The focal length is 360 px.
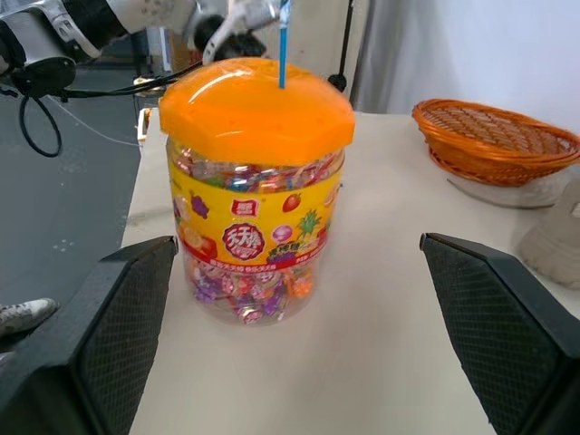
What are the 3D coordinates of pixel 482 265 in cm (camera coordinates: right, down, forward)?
(4.1, 1.0, 7.4)

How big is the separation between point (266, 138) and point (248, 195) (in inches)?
1.45

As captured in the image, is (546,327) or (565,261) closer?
(546,327)

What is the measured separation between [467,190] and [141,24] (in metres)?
0.46

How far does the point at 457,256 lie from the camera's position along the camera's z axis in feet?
0.28

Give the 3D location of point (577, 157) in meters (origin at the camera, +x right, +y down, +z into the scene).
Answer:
(0.409, -0.085, 0.493)

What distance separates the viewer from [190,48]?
38.4cm

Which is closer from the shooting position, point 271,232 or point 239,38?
point 271,232

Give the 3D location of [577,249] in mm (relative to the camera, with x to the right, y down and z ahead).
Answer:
(274, 30, 330)

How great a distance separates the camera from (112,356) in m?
0.06

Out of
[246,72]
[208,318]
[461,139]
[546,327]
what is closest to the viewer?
[546,327]

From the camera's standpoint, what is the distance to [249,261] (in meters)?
0.24

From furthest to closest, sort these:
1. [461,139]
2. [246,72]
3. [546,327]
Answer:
[461,139]
[246,72]
[546,327]

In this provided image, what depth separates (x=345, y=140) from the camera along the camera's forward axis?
21.8 cm

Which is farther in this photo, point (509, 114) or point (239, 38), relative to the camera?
point (509, 114)

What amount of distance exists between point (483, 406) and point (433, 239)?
0.135ft

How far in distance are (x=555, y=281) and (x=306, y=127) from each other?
1.092 feet

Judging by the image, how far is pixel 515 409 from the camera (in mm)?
64

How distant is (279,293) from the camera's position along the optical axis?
27.6 cm

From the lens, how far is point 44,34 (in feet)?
1.07

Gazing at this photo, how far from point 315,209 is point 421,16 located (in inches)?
40.50

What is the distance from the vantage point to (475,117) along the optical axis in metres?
0.64

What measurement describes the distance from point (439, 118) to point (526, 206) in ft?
0.75
